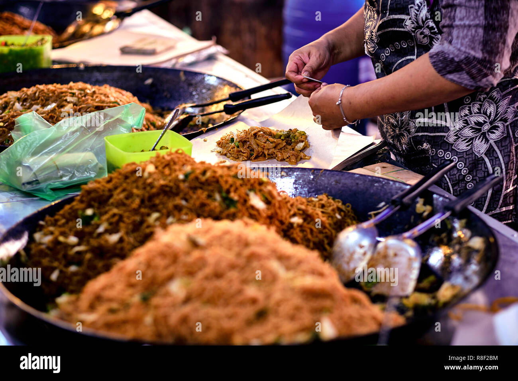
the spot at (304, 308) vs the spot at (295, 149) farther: The spot at (295, 149).
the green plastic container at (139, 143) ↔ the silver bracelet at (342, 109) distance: 15 in.
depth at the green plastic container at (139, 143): 45 in.
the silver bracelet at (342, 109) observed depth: 48 in.
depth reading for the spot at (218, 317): 30 in.
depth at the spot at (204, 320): 30 in.
